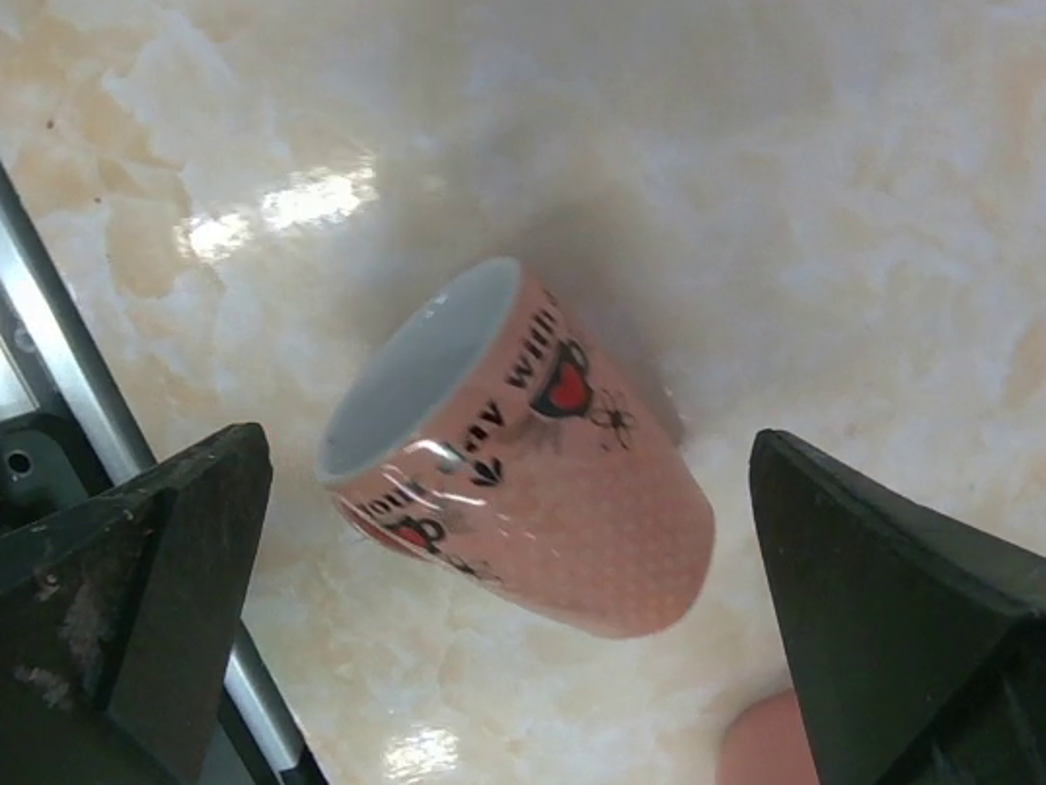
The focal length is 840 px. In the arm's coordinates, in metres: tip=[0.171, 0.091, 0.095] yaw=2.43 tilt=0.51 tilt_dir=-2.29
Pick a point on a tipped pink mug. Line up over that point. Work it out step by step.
Tipped pink mug: at (521, 460)
Going straight down, the gripper lands at: (502, 403)
Error right in the picture ≈ 0.004 m
Error up in the picture ≈ -0.012 m
Picture right, in the arm's axes = (cos(yaw), sin(yaw)) = (cos(2.43), sin(2.43)) = (-0.757, 0.653)
Picture up, in the arm's axes = (-sin(yaw), cos(yaw)) = (-0.653, -0.757)
Move = error right × picture right + error up × picture up = 0.004 × (-0.757, 0.653) + (-0.012) × (-0.653, -0.757) = (0.005, 0.012) m
Target = tip + move = (0.171, 0.091) + (0.005, 0.012) = (0.176, 0.103) m
Distance to move = √(0.005² + 0.012²) = 0.013 m
Lined up already (within 0.02 m)? 0.013 < 0.02, so yes
